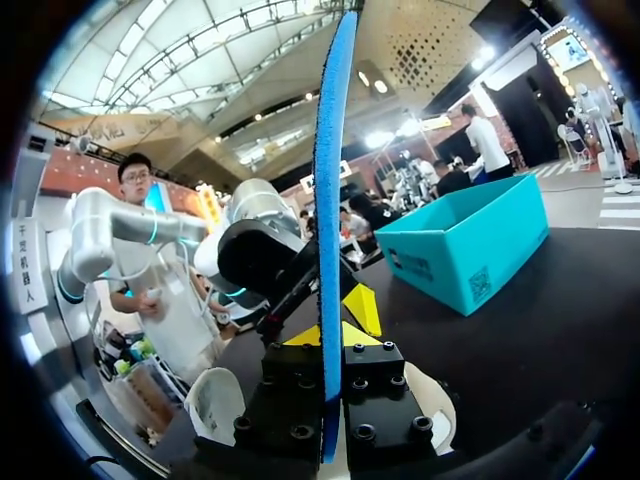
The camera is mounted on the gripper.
**whats closer to the camera the surface at (383,161) or the surface at (356,252)**
The surface at (356,252).

**Distance of the surface at (415,77) from the lens?**
Around 4.41 meters.

**camera to the surface at (431,155) distance pls**
Around 5.19 meters.

**Range to the surface at (491,119)?**
Around 4.16 meters.

**The surface at (415,77) and the surface at (356,252): distance?**
Around 5.90 meters.

**Quick one: depth of the surface at (458,163)?**
Around 4.40 meters.

